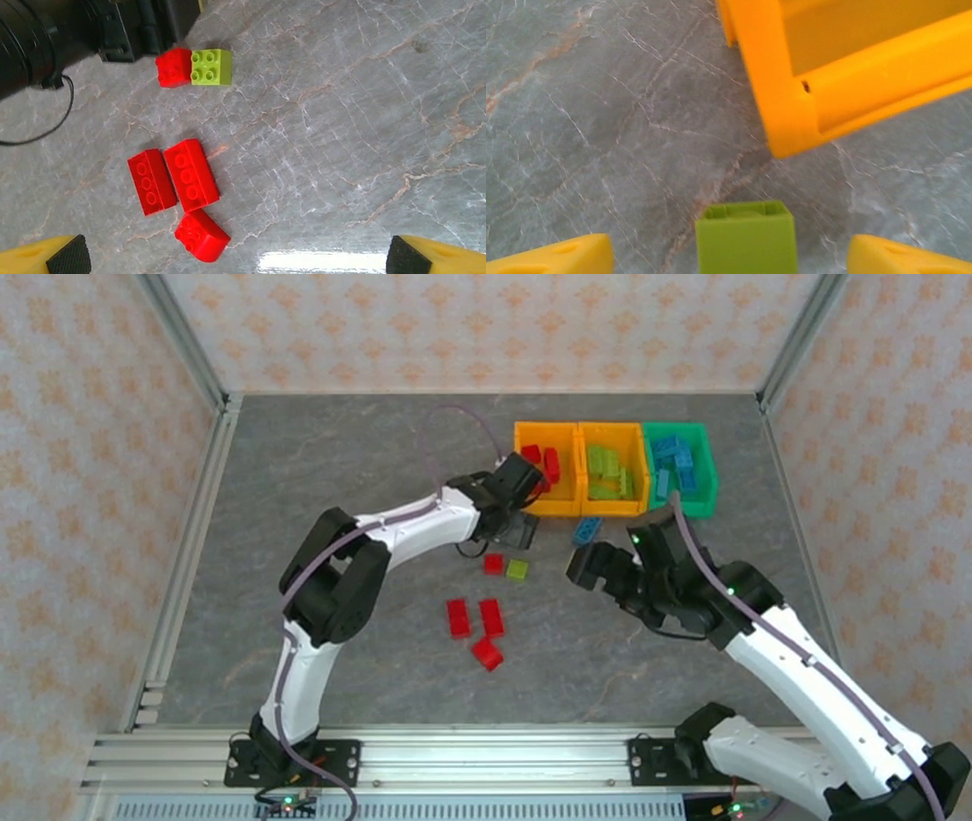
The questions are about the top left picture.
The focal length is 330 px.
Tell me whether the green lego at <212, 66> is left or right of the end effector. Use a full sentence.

With respect to the fingers, the green lego at <212, 66> is located on the left.

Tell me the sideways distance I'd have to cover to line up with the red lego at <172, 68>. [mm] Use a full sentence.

Compared with the fingertips, the red lego at <172, 68> sits off to the side by 61 millimetres left.

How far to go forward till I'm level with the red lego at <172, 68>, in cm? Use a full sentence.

In the gripper's forward direction, the gap from the tips to the red lego at <172, 68> measures 23.9 centimetres.

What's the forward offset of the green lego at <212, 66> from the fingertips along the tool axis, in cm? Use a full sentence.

The forward distance from the fingertips along the gripper's pointing direction to the green lego at <212, 66> is 21.7 centimetres.

